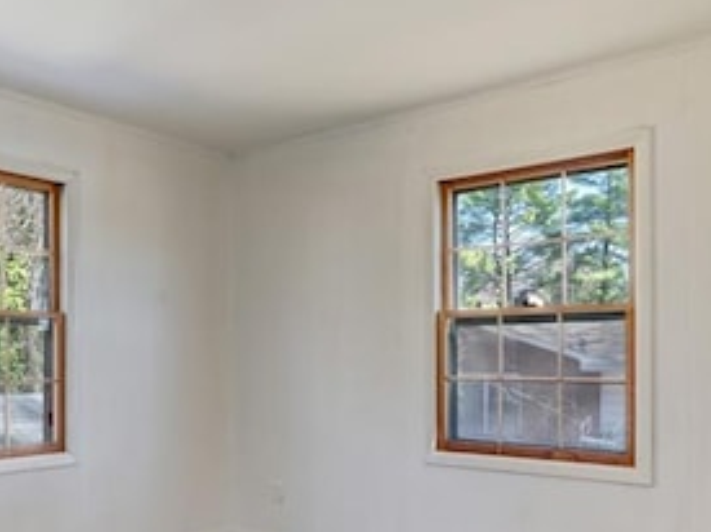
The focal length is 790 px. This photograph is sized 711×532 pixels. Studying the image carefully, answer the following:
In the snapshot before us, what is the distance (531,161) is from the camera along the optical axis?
4110mm

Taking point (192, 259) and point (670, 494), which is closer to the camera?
point (670, 494)

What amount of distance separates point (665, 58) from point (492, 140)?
81 cm

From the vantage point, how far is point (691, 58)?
3.76 metres

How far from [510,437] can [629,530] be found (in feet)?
2.26

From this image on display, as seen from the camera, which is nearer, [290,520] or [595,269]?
[595,269]

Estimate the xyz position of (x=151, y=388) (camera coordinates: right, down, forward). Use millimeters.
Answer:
(-1202, 720, 4473)

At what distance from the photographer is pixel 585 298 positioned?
3.96 meters

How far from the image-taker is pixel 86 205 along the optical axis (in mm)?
4189

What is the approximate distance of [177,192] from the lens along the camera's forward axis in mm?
4792

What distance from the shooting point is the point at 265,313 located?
4.94 metres

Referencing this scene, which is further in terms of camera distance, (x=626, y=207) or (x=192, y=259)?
(x=192, y=259)

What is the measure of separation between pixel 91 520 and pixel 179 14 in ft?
8.52

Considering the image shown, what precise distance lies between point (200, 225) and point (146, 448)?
143cm

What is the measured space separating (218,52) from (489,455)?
2344mm

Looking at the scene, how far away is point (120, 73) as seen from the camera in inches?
145

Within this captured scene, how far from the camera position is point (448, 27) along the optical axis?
342cm

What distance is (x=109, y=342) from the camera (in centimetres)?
424

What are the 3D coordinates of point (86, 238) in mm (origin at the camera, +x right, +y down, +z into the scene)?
(-1465, -149, 4170)

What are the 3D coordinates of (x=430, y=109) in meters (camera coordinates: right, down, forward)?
(0.36, -0.80, 4.42)

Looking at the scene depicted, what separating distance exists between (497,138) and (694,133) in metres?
0.88
